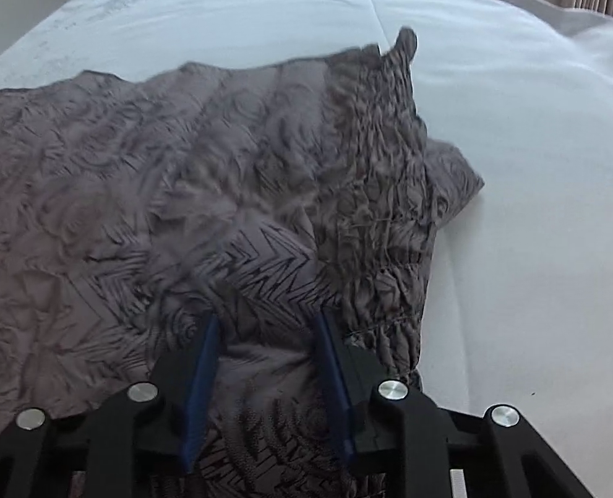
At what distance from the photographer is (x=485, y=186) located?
19.6 centimetres

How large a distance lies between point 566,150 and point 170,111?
10.52 inches

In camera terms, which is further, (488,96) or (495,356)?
(488,96)

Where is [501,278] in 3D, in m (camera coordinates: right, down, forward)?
(0.094, 0.015, 0.166)

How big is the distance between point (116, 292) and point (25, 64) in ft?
1.613

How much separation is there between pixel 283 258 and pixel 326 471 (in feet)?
0.223

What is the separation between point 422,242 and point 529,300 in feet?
0.260

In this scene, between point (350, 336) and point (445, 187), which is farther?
point (445, 187)

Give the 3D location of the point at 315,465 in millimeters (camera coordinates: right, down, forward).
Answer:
(4, 60, 93)

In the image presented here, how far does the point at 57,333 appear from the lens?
118 mm

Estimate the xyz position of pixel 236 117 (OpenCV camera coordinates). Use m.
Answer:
(-0.037, -0.071, 0.195)

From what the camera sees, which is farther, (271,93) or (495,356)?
(271,93)

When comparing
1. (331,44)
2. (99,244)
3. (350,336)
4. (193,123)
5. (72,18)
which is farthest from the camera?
(72,18)

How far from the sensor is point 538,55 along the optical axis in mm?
298

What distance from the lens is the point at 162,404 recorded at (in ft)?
0.231

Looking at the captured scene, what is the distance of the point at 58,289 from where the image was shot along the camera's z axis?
0.425 ft

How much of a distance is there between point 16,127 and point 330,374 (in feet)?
0.885

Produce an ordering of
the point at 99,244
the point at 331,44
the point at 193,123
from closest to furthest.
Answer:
the point at 99,244, the point at 193,123, the point at 331,44

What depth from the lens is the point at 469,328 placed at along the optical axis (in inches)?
5.88

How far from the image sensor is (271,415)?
102mm

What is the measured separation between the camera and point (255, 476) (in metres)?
0.092

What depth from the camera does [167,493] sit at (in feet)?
0.295

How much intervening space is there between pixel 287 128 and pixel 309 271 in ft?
0.297
